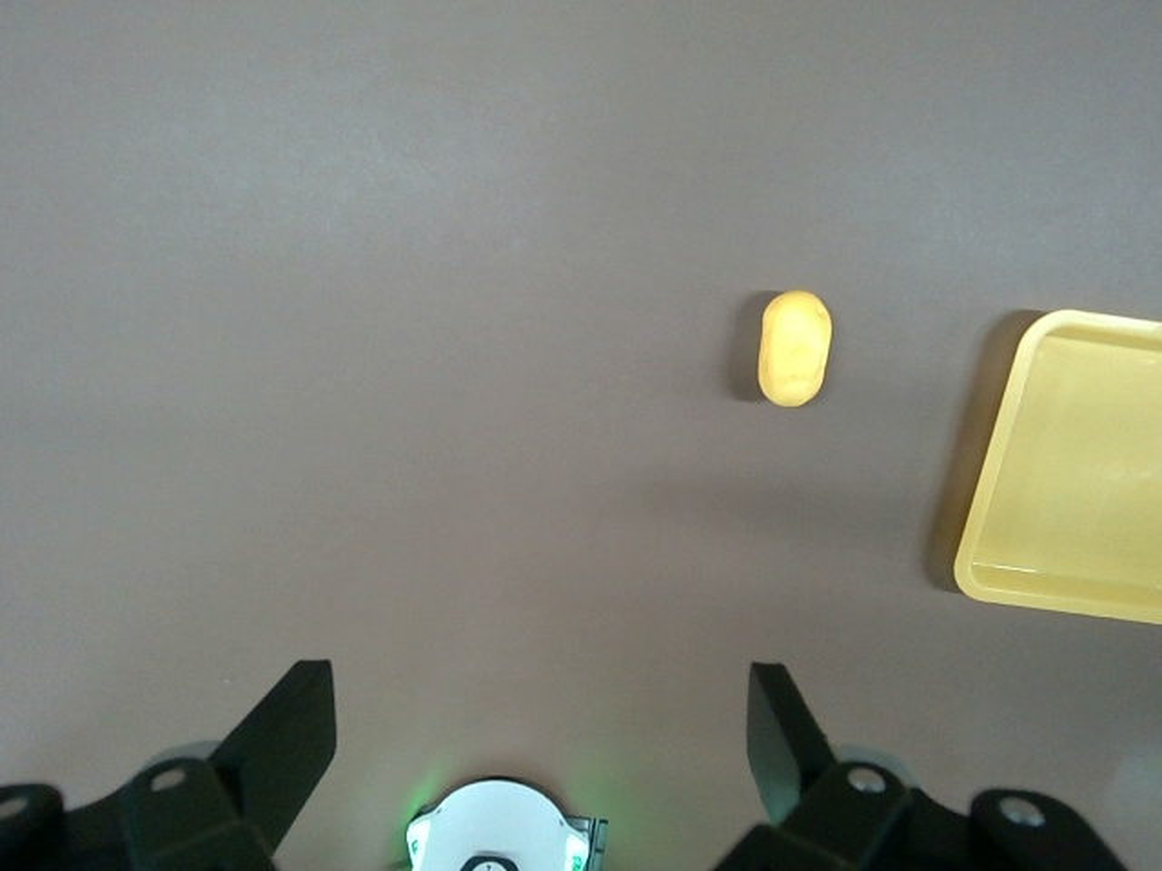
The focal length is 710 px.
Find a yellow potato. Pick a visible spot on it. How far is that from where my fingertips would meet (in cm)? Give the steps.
Where the fingertips would meet: pixel (542, 709), depth ≈ 16.4 cm
Yellow potato: pixel (796, 322), depth ≈ 53.8 cm
Ahead = object depth − fingertip depth = 53.8 − 16.4 = 37.4 cm
Right of the fingertips ≈ 17.1 cm
Down from the fingertips ≈ -15.5 cm
Total distance = √(ahead² + right² + down²) = √(37.4² + 17.1² + (-15.5)²) = 43.9 cm
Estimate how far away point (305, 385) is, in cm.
61.6
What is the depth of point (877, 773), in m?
0.105
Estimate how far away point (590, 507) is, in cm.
63.5
